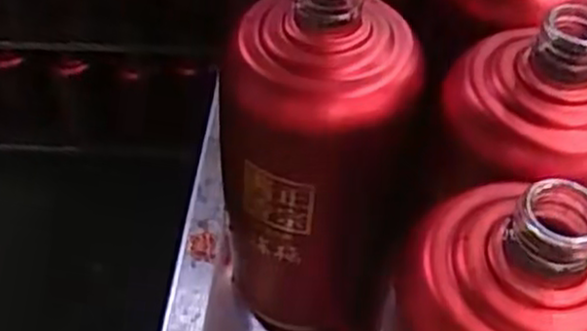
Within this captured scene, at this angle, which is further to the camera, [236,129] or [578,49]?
[236,129]

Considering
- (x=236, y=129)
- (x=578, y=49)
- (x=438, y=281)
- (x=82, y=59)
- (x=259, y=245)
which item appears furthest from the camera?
(x=82, y=59)

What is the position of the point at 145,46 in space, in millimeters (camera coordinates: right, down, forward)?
(-223, -179, 1168)

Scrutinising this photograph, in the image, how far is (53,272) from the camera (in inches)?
51.23

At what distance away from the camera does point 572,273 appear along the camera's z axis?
21.6 cm

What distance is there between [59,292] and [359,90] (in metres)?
1.137

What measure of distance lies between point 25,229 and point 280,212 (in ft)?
3.464

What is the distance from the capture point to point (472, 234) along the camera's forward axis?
23.4 centimetres

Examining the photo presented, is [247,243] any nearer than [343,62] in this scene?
No

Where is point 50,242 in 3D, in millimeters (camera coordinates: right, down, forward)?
(-398, 126, 1284)

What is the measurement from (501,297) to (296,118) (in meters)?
0.108

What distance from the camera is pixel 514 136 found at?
0.277 metres

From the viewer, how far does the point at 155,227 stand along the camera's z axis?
1274mm

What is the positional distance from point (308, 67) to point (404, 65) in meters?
0.039

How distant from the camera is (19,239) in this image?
4.195 ft

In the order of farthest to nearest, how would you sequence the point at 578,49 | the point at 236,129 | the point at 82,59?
the point at 82,59, the point at 236,129, the point at 578,49

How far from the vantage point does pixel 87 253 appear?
50.83 inches

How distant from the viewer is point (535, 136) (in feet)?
0.899

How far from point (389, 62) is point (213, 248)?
0.179 metres

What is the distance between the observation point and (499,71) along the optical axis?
292 millimetres

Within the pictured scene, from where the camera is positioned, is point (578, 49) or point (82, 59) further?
point (82, 59)

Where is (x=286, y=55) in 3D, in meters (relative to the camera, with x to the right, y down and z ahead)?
(-0.003, -0.042, 0.292)

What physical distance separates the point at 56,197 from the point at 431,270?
1.119m
